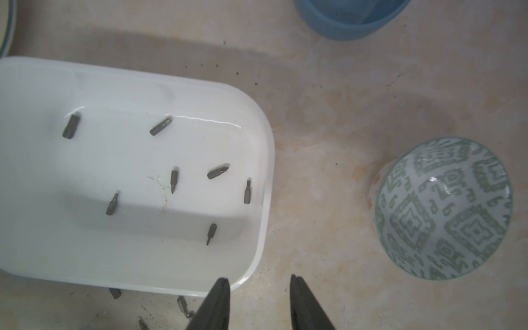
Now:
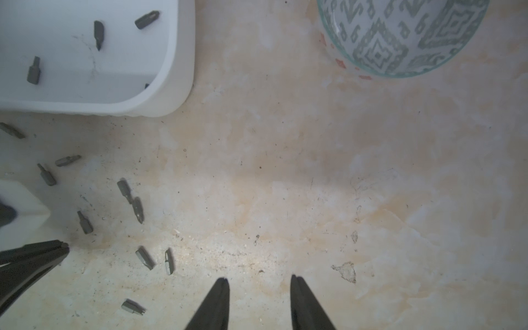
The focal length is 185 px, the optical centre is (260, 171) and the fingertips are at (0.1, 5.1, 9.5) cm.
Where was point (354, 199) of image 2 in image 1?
[378, 325]
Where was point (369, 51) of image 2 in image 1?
[403, 217]
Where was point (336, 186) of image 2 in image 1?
[362, 314]
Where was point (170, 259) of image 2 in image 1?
out of view
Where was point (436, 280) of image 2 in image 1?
out of view
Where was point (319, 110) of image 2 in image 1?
[355, 252]
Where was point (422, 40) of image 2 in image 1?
[448, 224]
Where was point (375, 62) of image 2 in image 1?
[407, 228]
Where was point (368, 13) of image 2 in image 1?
[405, 187]
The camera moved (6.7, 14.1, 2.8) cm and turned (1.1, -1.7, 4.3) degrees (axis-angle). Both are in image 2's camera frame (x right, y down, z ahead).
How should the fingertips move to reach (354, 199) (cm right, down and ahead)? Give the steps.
Same point in image 1: (378, 325)
Lens distortion: small, but non-square pixels can throw off triangulation
Depth by eye ≈ 19.0 cm
Right of the camera ≈ 9.6 cm
Down from the camera ≈ 2.6 cm
From the fingertips = (right, down, depth) - fingertips = (9.6, 2.6, 19.0) - (0.1, 5.1, 9.5) = (9.5, -2.5, 9.5) cm
Would the fingertips close on that exact spot? no
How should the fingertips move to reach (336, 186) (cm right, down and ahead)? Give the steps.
Same point in image 1: (362, 314)
Lens distortion: small, but non-square pixels can throw off triangulation
Depth by eye ≈ 19.0 cm
Right of the camera ≈ 7.7 cm
Down from the camera ≈ 1.4 cm
From the fingertips = (right, down, depth) - fingertips = (7.7, 1.4, 19.0) - (0.1, 5.1, 9.5) = (7.6, -3.7, 9.5) cm
Would the fingertips close on that exact spot? no
